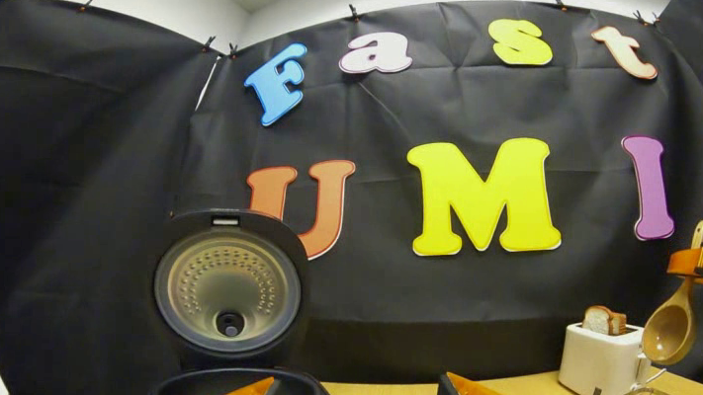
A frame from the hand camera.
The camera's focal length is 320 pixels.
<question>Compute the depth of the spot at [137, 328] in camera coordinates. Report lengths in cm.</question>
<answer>69.3 centimetres</answer>
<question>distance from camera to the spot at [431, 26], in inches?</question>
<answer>33.8 inches</answer>
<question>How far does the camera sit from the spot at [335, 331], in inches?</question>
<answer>25.8 inches</answer>
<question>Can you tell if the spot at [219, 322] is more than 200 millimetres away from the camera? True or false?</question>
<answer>true</answer>
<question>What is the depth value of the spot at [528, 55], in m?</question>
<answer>0.684 metres</answer>
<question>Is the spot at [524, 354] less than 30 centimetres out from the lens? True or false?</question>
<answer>false</answer>
